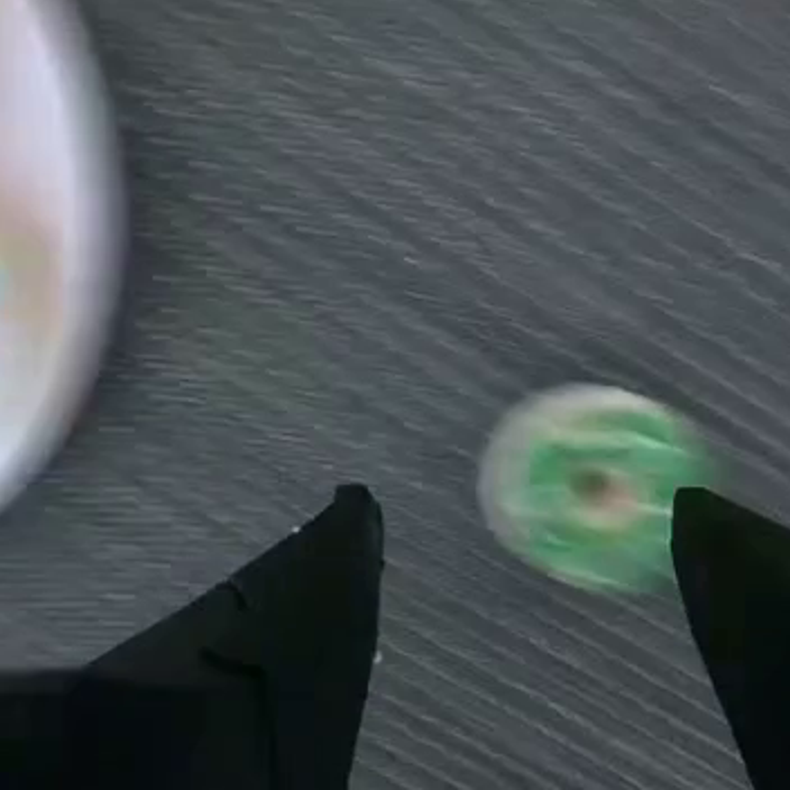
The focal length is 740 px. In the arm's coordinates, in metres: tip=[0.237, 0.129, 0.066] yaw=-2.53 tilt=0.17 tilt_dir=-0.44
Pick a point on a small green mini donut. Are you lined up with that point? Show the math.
Small green mini donut: at (595, 454)
Going straight down, the gripper lands at: (529, 399)
Gap right in the picture: about 0.016 m
Gap up in the picture: about -0.010 m
Picture right, in the arm's axes = (cos(yaw), sin(yaw)) = (cos(-2.53), sin(-2.53)) = (-0.819, -0.574)
Picture up, in the arm's axes = (-sin(yaw), cos(yaw)) = (0.574, -0.819)
Move = gap right * picture right + gap up * picture up = 0.016 * (-0.819, -0.574) + (-0.010) * (0.574, -0.819) = (-0.019, -0.001) m
Goal = tip + move = (0.237, 0.129) + (-0.019, -0.001) = (0.218, 0.128) m
Length of the move = sqrt((-0.019)^2 + (-0.001)^2) = 0.019 m
Lined up (within 0.02 m)? 0.019 < 0.02, so yes
